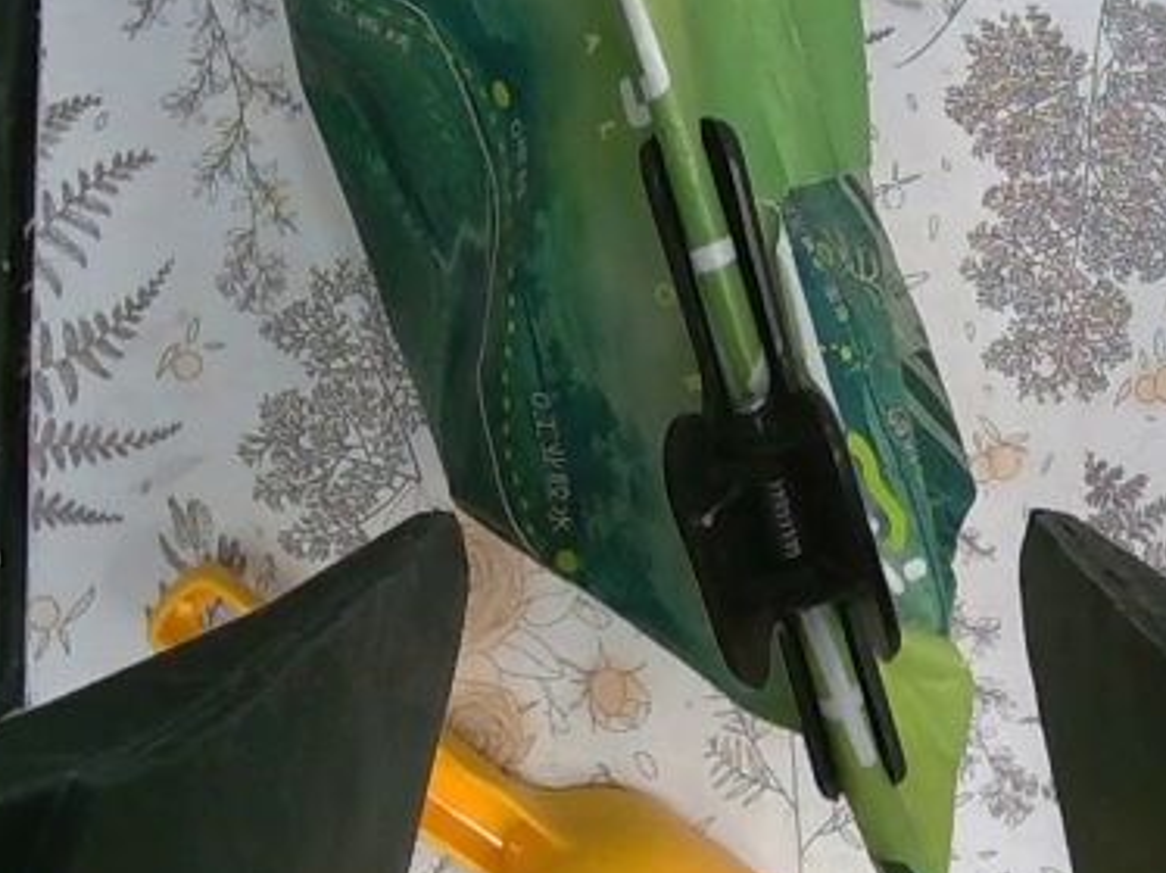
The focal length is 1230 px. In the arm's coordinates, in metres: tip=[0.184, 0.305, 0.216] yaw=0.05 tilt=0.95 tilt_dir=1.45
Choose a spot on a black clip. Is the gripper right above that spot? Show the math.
Black clip: at (768, 481)
Going straight down, the gripper lands at: (731, 536)
Gap right in the picture ≈ 0.005 m
Gap up in the picture ≈ 0.008 m
Picture right, in the arm's axes = (cos(yaw), sin(yaw)) = (cos(0.05), sin(0.05)) = (0.999, 0.050)
Picture up, in the arm's axes = (-sin(yaw), cos(yaw)) = (-0.050, 0.999)
Move = gap right × picture right + gap up × picture up = 0.005 × (0.999, 0.050) + 0.008 × (-0.050, 0.999) = (0.005, 0.008) m
Goal = tip + move = (0.184, 0.305) + (0.005, 0.008) = (0.189, 0.313) m
Length of the move = √(0.005² + 0.008²) = 0.009 m
Lined up (within 0.02 m)? 0.009 < 0.02, so yes
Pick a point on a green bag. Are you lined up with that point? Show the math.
Green bag: at (534, 54)
Going straight down, the gripper lands at: (731, 536)
Gap right in the picture ≈ -0.023 m
Gap up in the picture ≈ 0.076 m
Picture right, in the arm's axes = (cos(yaw), sin(yaw)) = (cos(0.05), sin(0.05)) = (0.999, 0.050)
Picture up, in the arm's axes = (-sin(yaw), cos(yaw)) = (-0.050, 0.999)
Move = gap right × picture right + gap up × picture up = -0.023 × (0.999, 0.050) + 0.076 × (-0.050, 0.999) = (-0.027, 0.075) m
Goal = tip + move = (0.184, 0.305) + (-0.027, 0.075) = (0.157, 0.380) m
Length of the move = √((-0.027)² + 0.075²) = 0.080 m
Lined up (within 0.02 m)? 0.080 ≥ 0.02, so no
